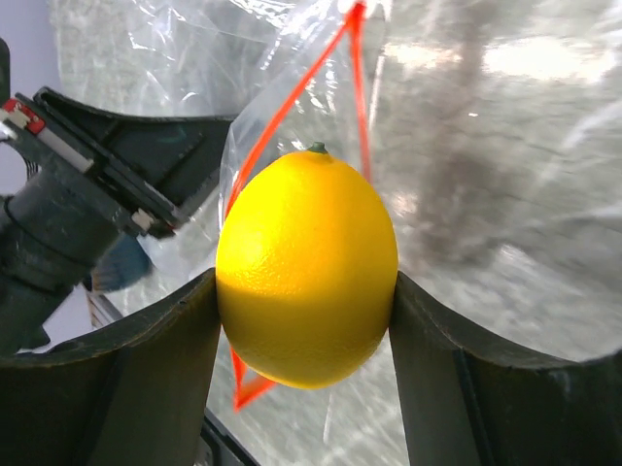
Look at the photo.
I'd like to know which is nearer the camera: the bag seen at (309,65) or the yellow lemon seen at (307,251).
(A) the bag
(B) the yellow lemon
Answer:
B
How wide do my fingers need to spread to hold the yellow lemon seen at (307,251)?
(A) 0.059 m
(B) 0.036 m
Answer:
A
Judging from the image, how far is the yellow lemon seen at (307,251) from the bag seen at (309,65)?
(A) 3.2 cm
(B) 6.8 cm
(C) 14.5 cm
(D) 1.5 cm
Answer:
C
